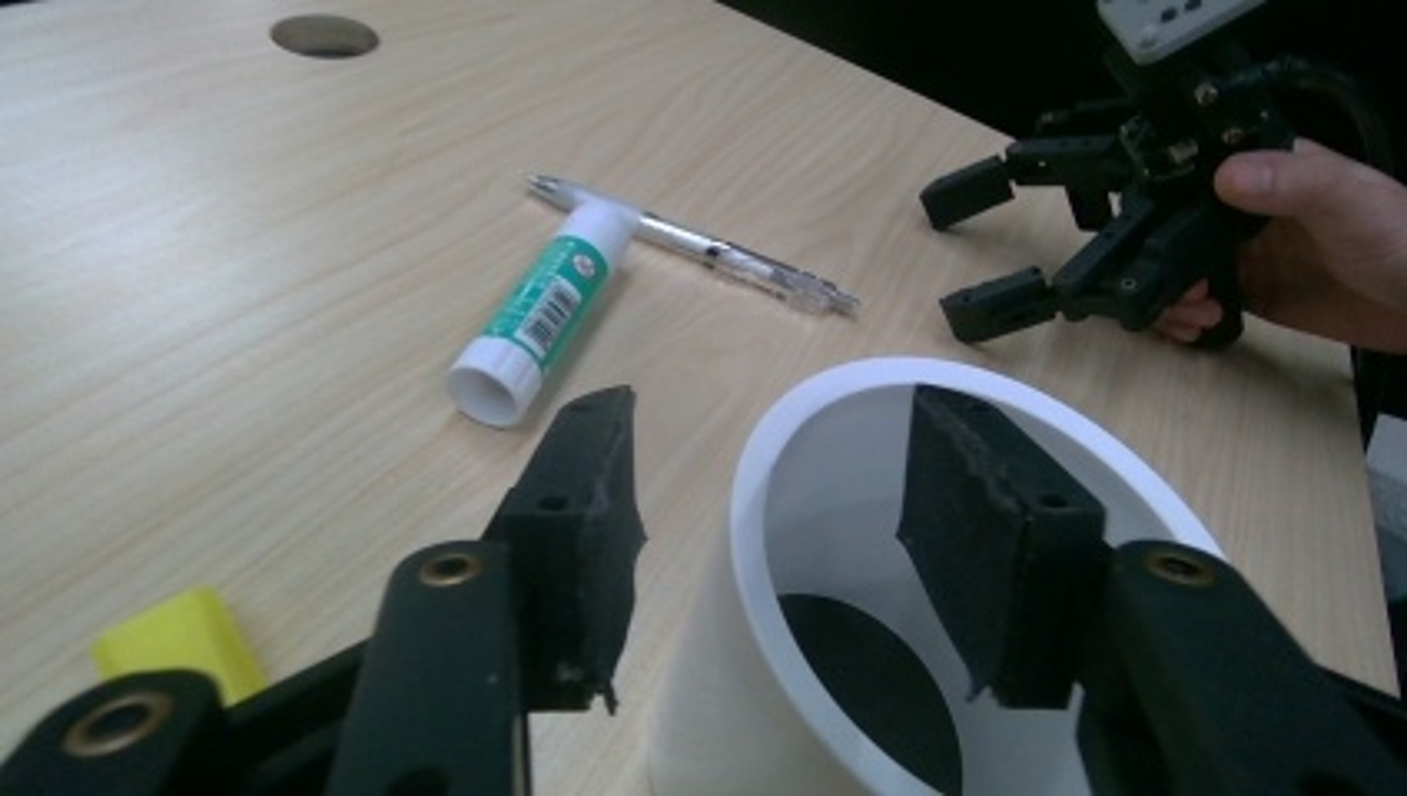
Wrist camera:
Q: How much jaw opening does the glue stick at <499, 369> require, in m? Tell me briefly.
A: Edge to edge, the glue stick at <499, 369> spans 0.02 metres.
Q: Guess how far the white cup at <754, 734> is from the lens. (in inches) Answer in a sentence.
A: In camera coordinates, the white cup at <754, 734> has a depth of 4 inches.
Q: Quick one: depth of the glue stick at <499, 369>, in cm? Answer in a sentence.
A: The camera sees the glue stick at <499, 369> at a depth of 21 centimetres.
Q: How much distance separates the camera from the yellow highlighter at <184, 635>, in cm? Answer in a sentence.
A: The range from the camera to the yellow highlighter at <184, 635> is 16 centimetres.
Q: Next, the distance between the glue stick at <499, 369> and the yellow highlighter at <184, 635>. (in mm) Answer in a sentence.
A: The segment joining the glue stick at <499, 369> and the yellow highlighter at <184, 635> has a length of 97 millimetres.
